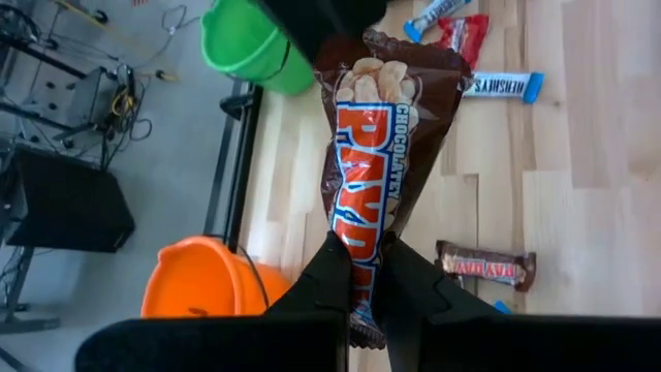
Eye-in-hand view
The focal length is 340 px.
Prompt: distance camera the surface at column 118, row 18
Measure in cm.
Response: Roughly 315.2 centimetres

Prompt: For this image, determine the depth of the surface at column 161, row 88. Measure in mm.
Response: Roughly 2468 millimetres

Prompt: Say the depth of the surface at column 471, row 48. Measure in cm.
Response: Roughly 41.0 centimetres

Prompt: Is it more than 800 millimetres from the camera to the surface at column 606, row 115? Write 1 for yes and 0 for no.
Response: 0

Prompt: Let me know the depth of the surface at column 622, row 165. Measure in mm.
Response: Roughly 314 millimetres

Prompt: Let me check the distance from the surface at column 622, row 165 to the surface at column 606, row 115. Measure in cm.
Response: Roughly 5.4 centimetres

